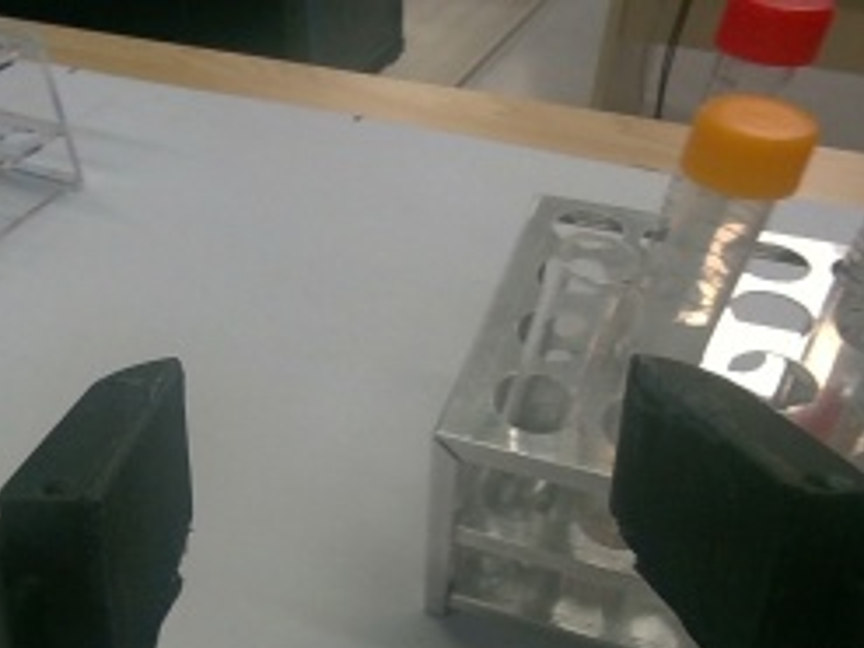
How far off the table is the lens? 0.190 m.
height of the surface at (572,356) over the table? 0.074 m.
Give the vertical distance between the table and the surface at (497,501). 0.047 m.
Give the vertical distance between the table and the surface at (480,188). 0.000 m.
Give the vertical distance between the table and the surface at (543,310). 0.073 m.
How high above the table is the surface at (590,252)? 0.073 m.
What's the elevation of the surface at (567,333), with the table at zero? 0.073 m.
